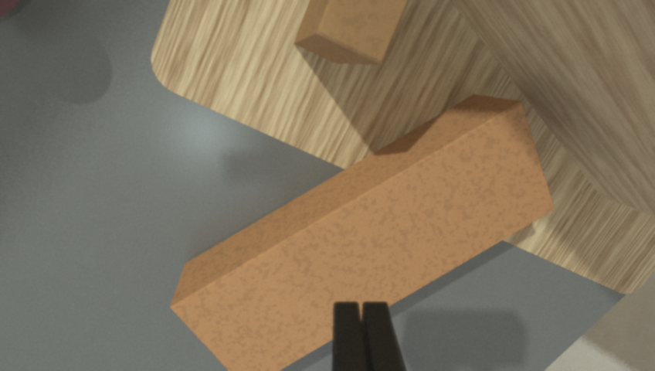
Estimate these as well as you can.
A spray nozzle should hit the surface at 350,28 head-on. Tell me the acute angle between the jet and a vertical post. 0°
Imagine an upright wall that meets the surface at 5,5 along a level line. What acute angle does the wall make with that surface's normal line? 90°
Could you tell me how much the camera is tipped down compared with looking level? 69°
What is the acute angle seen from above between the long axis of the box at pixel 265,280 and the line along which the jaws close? 29°
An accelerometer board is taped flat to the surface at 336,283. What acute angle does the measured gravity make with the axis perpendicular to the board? 0°
